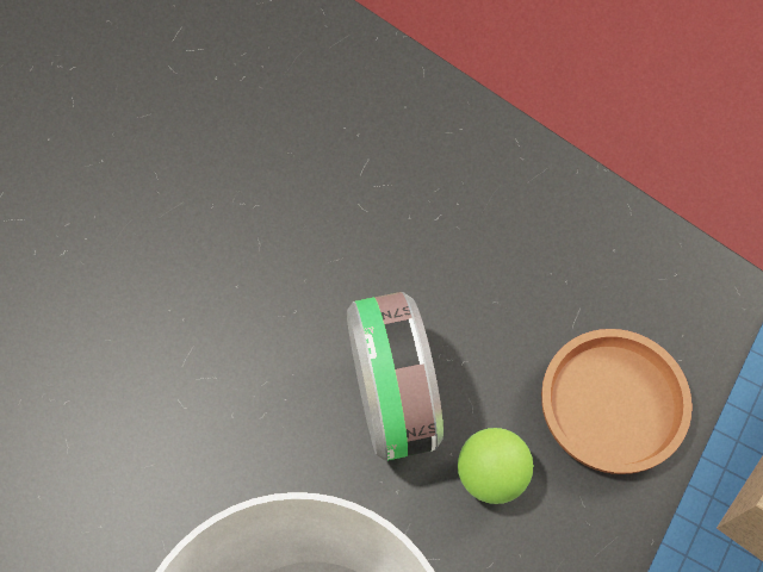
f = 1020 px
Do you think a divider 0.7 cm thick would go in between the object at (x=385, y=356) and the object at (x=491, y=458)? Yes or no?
Yes.
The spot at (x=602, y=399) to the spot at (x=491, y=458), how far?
8.7 cm.
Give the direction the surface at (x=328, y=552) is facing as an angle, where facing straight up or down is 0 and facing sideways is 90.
77 degrees.
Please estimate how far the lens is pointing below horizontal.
67 degrees.
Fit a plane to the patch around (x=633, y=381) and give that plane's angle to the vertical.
90 degrees.
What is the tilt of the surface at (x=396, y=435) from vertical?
29 degrees.
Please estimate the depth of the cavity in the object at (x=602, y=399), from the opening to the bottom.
1.0 cm.
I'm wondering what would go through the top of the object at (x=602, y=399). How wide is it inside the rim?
7.3 cm.
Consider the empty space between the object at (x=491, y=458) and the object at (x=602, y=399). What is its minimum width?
1.9 cm.
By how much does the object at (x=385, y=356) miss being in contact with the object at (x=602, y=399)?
6.1 cm.
